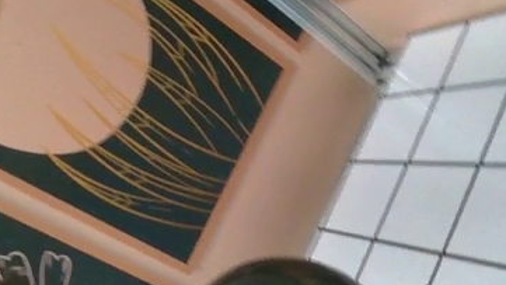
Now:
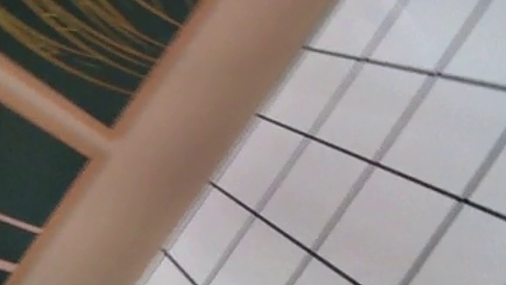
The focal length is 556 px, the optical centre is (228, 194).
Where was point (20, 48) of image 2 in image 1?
[101, 205]
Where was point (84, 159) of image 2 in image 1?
out of view
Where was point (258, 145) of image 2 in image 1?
[325, 255]
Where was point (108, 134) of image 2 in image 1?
[184, 268]
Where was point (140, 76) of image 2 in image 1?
[206, 211]
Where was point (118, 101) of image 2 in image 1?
[190, 237]
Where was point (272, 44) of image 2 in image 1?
[318, 162]
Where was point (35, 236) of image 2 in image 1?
out of view
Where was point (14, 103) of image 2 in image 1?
[101, 253]
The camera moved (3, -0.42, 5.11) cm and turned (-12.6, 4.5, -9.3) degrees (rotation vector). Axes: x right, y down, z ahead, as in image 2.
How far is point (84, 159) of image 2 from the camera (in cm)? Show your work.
Same point in image 1: out of view, so can't triangulate
Depth ≈ 67.3 cm
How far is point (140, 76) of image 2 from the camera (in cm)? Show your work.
Same point in image 1: (206, 211)
Lens distortion: small
With the camera's turn undone = (206, 211) rotated by (12.6, -4.5, 9.3) degrees = (169, 80)
Parallax in x = 169 - 140 = 29 px
Pixels from centre = 169 - 228 = -59 px
Depth = (focal length · move right - pixels from centre · move ahead) / parallax = (556 · 3 - (-59) · 5.11) / 29 = (1668 - (-301.49)) / 29 = 1969.49 / 29 = 67.9 cm
